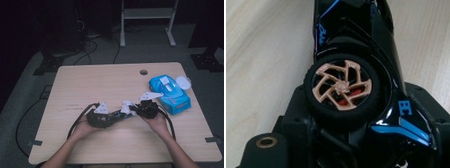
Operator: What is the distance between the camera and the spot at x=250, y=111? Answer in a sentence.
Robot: In this image, the depth of the spot at x=250, y=111 is roughly 14.0 cm.
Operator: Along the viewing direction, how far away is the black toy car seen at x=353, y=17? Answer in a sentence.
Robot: The black toy car seen at x=353, y=17 is at a depth of 9.4 cm.
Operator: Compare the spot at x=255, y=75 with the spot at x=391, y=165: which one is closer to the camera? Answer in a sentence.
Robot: Of the spot at x=255, y=75 and the spot at x=391, y=165, the camera is closer to the spot at x=391, y=165.
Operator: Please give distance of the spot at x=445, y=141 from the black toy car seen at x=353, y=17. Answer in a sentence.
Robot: The straight-line distance between the spot at x=445, y=141 and the black toy car seen at x=353, y=17 is 5.4 cm.
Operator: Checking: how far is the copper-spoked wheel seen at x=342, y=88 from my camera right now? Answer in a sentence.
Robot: Seen from the camera, the copper-spoked wheel seen at x=342, y=88 lies at a depth of 7.7 cm.
